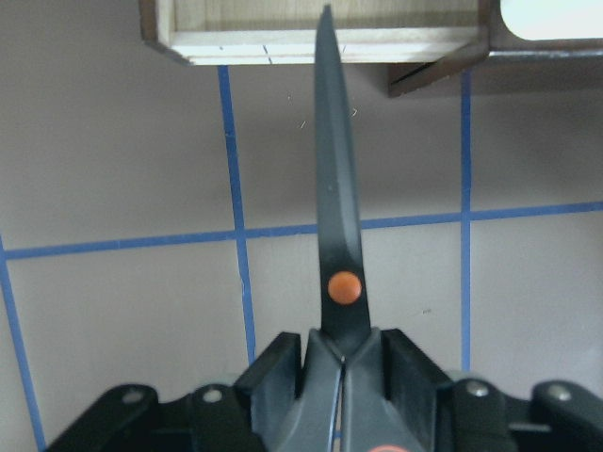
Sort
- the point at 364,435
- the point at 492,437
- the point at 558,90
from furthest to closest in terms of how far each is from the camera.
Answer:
1. the point at 558,90
2. the point at 364,435
3. the point at 492,437

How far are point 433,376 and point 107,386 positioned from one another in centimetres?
45.2

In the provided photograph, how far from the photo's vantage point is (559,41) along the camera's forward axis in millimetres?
235

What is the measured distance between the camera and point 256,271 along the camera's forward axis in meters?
0.455

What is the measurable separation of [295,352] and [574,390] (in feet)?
0.240

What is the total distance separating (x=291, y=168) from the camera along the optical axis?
44.1cm

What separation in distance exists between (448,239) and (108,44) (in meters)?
0.390

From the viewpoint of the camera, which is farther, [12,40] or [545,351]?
[545,351]

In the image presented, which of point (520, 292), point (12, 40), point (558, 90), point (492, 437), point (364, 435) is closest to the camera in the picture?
point (492, 437)

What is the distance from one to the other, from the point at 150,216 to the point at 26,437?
0.917ft

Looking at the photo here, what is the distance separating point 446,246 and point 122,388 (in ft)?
1.358

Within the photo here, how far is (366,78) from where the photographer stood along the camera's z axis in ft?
1.424

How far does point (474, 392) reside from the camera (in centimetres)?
9.6

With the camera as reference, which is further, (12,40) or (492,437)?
(12,40)

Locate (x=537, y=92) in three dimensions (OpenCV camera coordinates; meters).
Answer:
(0.239, -0.136, 0.448)

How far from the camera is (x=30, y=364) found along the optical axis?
45.3 cm

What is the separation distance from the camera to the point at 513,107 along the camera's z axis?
1.475 feet

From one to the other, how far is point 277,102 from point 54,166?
0.226 m

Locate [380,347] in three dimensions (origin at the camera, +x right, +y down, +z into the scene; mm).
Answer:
(23, 38, 134)

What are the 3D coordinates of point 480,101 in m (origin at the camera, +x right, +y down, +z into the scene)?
(0.178, -0.127, 0.446)

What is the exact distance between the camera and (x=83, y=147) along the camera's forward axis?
0.423 metres

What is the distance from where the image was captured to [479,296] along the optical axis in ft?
1.572

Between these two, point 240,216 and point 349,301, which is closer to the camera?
point 349,301
